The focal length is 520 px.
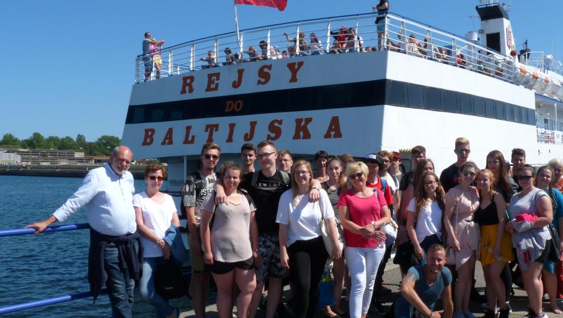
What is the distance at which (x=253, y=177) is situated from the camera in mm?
5242

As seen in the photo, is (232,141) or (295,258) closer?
(295,258)

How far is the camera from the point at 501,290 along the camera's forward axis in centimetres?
536

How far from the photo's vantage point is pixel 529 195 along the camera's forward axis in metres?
5.29

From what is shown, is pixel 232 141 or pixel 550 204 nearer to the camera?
pixel 550 204

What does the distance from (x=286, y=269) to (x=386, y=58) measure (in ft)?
26.2

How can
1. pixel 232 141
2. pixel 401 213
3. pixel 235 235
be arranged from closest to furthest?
pixel 235 235
pixel 401 213
pixel 232 141

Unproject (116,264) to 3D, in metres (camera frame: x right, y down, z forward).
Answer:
(-1.43, 0.92, 4.59)

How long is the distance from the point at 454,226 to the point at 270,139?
8.43 m

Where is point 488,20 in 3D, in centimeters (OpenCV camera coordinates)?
(938, -629, 2296)

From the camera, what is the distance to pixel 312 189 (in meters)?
4.95

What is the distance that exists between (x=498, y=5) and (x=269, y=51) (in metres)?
13.7

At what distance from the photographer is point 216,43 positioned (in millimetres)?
14615

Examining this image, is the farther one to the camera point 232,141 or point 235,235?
point 232,141

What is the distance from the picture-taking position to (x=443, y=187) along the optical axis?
19.6ft

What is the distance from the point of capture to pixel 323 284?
5.71 m

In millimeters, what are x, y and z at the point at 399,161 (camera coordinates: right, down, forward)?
(1701, 40, 7355)

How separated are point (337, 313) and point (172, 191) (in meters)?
9.48

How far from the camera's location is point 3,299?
1126 centimetres

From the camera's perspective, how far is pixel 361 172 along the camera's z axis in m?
4.97

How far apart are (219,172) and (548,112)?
23754 millimetres

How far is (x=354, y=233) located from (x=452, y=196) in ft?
3.88

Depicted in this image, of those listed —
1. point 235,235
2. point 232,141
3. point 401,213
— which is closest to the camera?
point 235,235
